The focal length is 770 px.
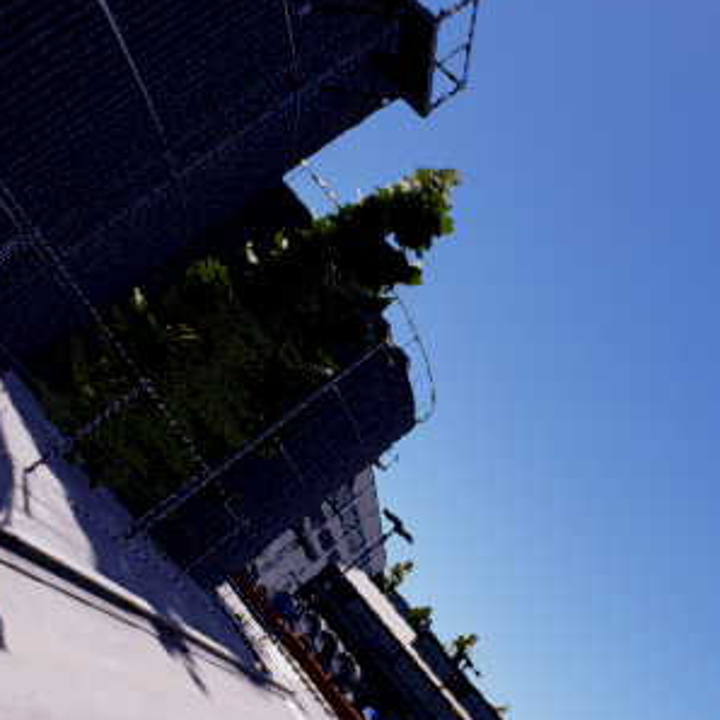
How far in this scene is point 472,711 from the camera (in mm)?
64884

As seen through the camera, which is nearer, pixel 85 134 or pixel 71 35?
pixel 71 35

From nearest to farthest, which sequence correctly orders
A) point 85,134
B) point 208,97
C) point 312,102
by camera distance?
point 85,134 → point 208,97 → point 312,102

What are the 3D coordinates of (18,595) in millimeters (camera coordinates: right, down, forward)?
(-4592, 3171, 9880)

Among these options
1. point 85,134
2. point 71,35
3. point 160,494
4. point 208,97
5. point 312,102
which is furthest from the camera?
point 160,494

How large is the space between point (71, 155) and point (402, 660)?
59355 millimetres

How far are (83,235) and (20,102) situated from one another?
2700mm

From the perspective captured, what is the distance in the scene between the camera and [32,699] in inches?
308

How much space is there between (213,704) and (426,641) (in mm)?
54797

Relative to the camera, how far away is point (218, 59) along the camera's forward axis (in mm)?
14346

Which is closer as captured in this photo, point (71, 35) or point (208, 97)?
point (71, 35)

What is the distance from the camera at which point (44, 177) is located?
13.4m

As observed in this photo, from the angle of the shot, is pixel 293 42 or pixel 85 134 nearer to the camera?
pixel 85 134

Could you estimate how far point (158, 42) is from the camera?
43.8ft

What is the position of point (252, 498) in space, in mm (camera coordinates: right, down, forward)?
(-4431, 5714, 30693)

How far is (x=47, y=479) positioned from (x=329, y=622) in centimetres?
5301

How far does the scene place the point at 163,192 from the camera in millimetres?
15152

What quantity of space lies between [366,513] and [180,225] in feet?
202

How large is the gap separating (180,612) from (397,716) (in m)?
46.2

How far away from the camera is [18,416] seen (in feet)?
66.3

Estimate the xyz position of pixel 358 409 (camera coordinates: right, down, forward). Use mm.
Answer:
(-152, 2176, 31998)

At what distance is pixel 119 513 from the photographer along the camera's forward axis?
25108 millimetres

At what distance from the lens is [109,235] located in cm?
1561
